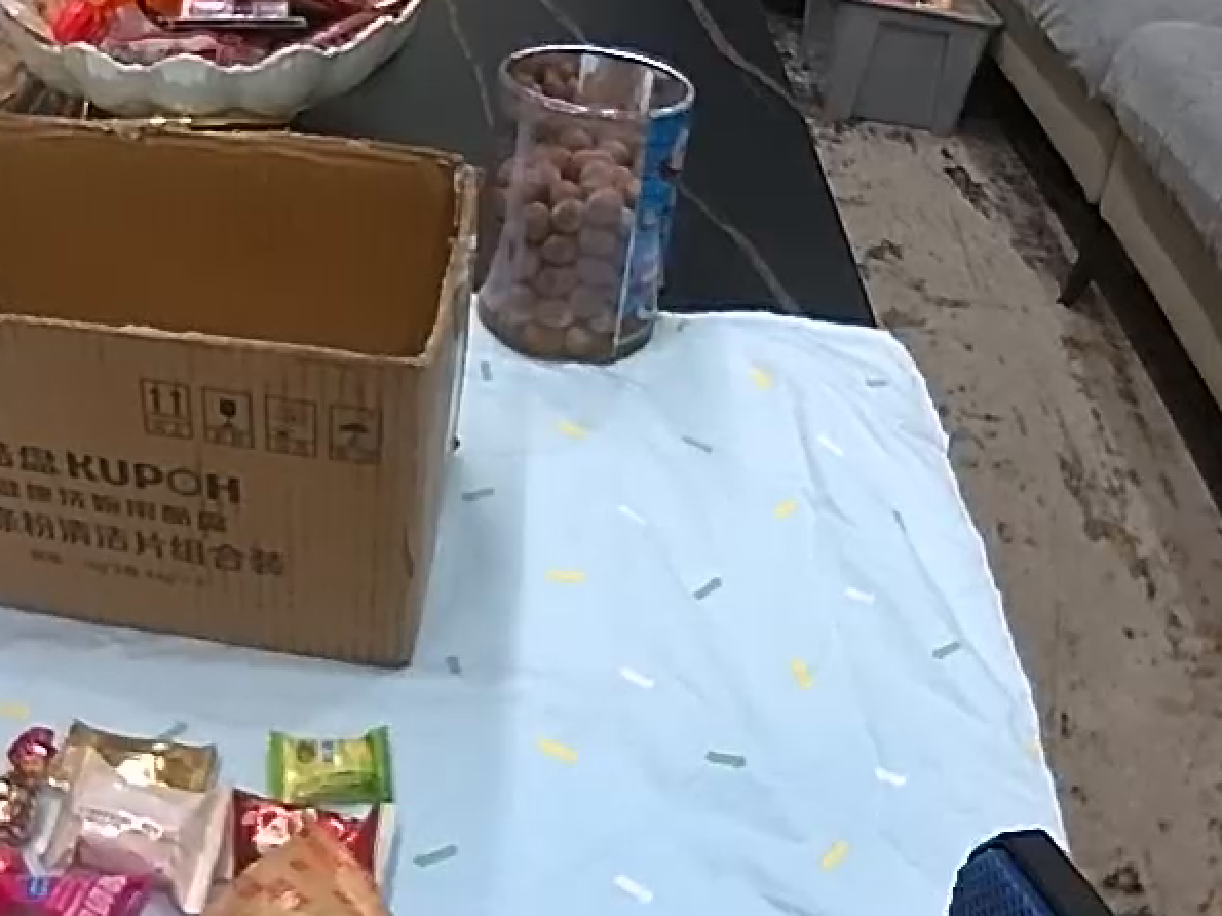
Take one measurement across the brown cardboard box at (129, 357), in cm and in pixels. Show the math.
Physical size ≈ 20.9 cm
Opposite edges: (91, 620), (164, 126)
Apparent size = sqrt((164 - 91)^2 + (620 - 126)^2) = 499 px
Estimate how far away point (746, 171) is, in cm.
84.3
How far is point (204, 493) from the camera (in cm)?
44.3
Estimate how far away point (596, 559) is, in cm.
54.6
